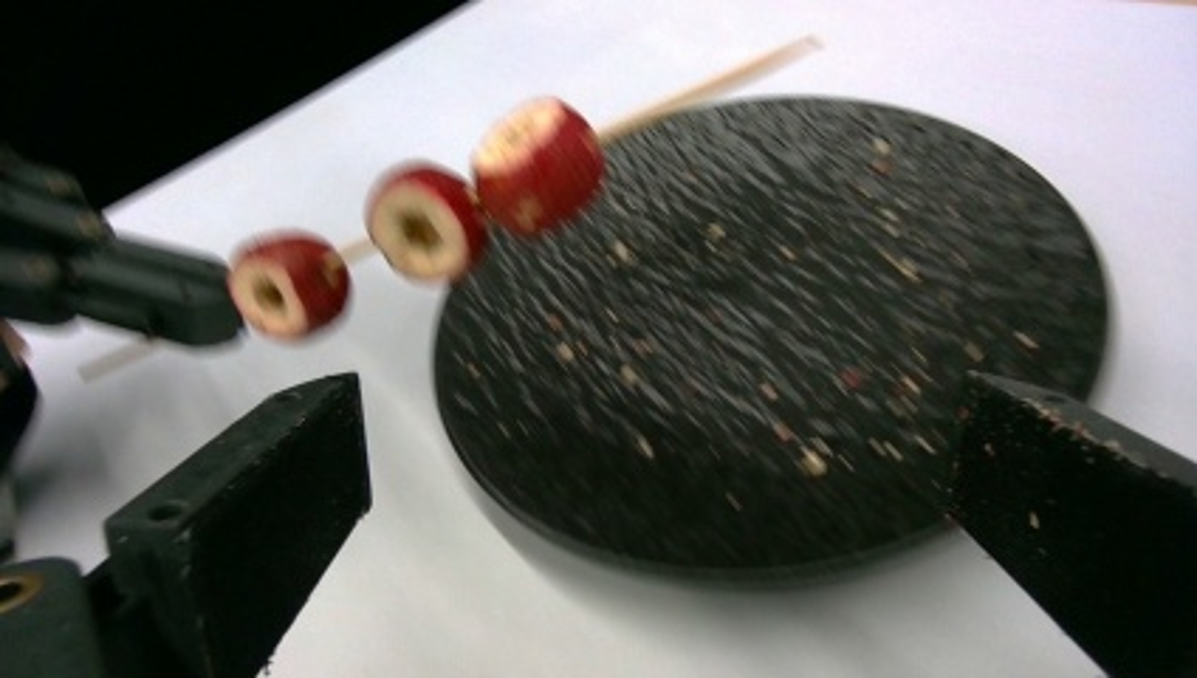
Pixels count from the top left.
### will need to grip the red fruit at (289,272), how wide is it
About 3.1 cm

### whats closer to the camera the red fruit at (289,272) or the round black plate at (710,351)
The red fruit

